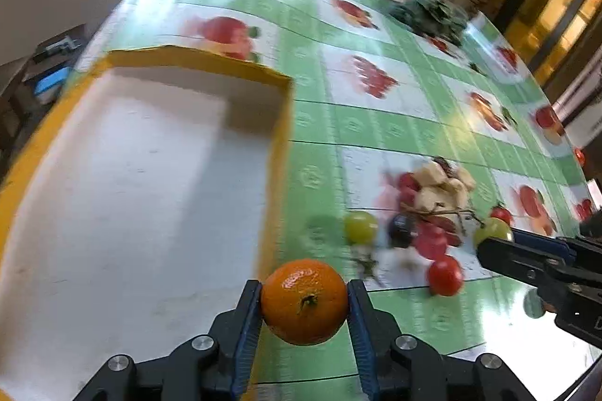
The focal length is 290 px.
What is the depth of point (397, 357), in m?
0.072
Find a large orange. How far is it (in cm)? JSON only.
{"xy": [303, 296], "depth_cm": 10.2}
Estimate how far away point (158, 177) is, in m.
0.198
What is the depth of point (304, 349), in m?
0.172
